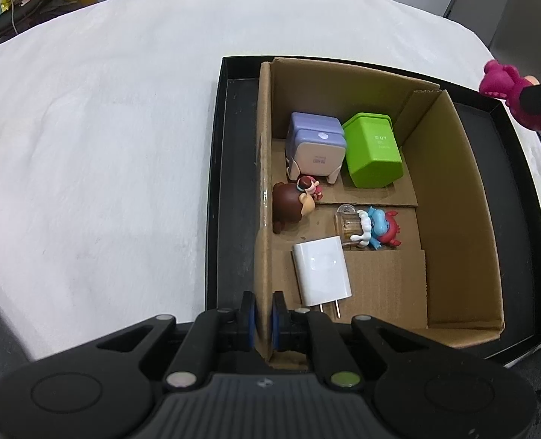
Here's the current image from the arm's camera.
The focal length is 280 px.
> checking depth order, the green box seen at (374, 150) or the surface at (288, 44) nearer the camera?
the green box seen at (374, 150)
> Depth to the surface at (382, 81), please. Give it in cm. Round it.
20 cm
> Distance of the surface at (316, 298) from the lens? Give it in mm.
197 mm
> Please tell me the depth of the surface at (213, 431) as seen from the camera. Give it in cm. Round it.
4 cm
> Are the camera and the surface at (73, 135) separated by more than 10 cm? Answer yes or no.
yes
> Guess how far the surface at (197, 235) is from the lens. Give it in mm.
243 mm
